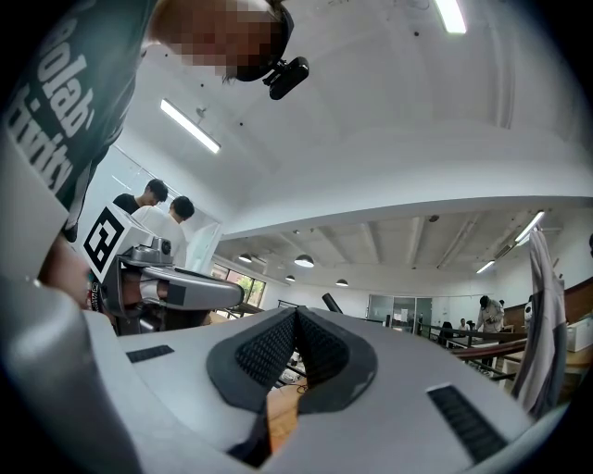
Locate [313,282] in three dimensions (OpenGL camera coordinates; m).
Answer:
(0.793, -2.279, -6.523)

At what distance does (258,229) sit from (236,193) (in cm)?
179.5

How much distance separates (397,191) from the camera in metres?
1.149

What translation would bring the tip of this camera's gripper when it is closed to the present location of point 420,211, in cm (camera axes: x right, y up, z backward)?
(114.2, 27.5, -93.5)

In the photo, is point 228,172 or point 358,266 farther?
point 358,266

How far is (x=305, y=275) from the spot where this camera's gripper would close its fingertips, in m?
7.004

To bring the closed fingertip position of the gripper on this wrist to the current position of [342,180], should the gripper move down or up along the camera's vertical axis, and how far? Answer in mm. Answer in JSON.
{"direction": "up", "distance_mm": 759}

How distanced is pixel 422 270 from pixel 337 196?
5866mm

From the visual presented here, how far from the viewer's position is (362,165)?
158.8 centimetres

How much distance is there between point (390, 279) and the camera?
202.11 inches

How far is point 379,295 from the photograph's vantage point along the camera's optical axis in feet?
17.503

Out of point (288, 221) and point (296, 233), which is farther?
point (296, 233)

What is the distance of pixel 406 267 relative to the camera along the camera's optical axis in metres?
4.979

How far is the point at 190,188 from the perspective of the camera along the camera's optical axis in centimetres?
263.4

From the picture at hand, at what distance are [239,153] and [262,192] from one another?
103.5cm

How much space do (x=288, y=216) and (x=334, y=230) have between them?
9.120 feet

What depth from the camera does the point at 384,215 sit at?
1.253 metres

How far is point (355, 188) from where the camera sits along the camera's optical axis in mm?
1480

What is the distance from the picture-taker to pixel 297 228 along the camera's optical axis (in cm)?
194.7

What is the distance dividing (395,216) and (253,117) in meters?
2.757

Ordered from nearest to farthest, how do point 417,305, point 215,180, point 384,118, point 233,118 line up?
point 384,118 < point 233,118 < point 215,180 < point 417,305

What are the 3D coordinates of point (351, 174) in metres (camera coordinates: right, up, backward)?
(0.684, 0.769, -1.617)

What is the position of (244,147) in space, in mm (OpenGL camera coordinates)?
(-1070, 1778, -2463)

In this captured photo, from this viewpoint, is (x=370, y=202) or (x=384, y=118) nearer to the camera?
(x=370, y=202)

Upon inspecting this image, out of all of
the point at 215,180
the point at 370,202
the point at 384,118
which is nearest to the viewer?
the point at 370,202

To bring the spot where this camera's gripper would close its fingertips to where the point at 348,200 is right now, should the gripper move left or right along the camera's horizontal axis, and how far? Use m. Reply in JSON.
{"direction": "right", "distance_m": 0.568}

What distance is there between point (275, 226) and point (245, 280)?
5.044 metres
